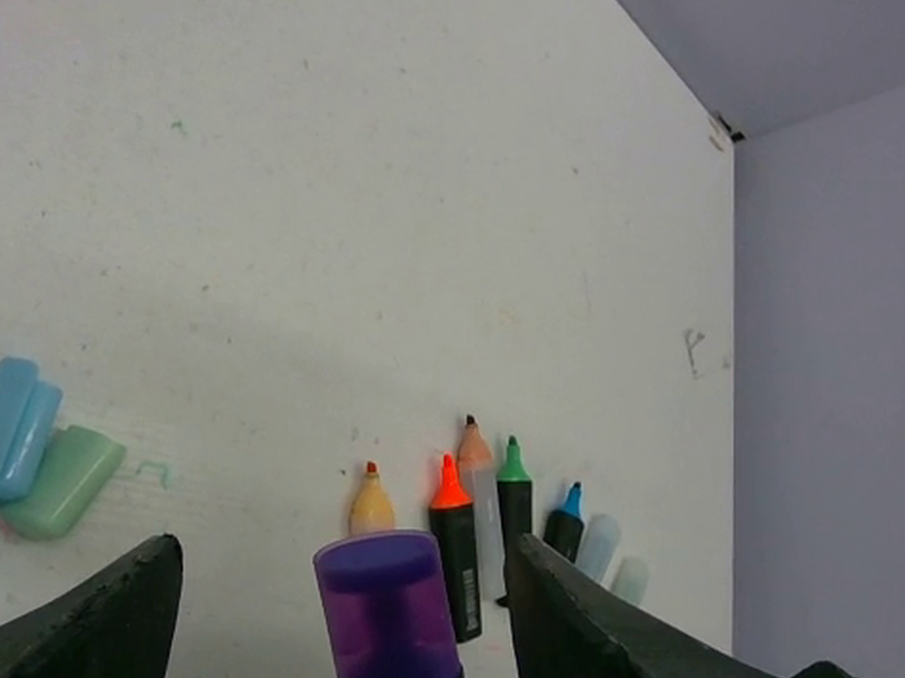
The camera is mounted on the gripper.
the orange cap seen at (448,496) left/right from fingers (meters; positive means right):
0.037
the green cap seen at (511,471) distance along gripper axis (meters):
0.189
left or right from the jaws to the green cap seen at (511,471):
right
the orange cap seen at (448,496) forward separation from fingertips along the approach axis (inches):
6.1
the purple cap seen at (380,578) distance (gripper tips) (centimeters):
0.7
